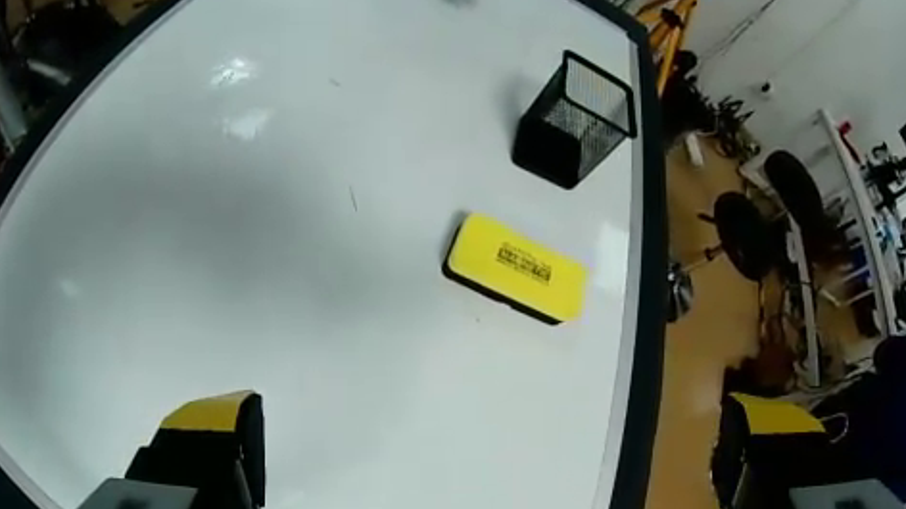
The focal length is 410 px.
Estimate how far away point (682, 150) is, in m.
2.066
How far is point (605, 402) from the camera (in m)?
0.311
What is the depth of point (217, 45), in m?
0.306
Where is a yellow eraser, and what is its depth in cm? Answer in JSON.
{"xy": [492, 260], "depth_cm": 30.2}
